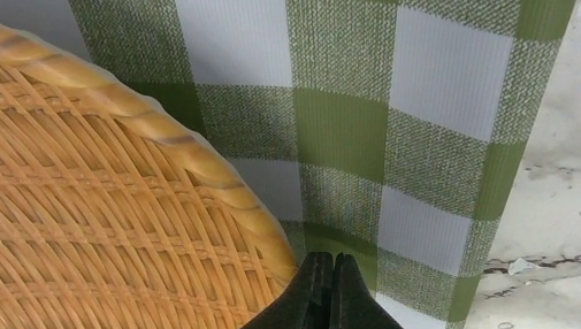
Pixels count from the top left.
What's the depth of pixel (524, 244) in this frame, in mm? Its depth is about 151 mm.
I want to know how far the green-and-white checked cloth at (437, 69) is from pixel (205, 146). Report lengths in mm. ~56 mm
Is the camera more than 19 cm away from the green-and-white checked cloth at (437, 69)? No
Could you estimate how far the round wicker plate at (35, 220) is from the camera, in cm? The depth is 16.6 cm.
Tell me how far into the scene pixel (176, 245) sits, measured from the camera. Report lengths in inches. 6.3 in.
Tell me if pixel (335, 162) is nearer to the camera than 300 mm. Yes
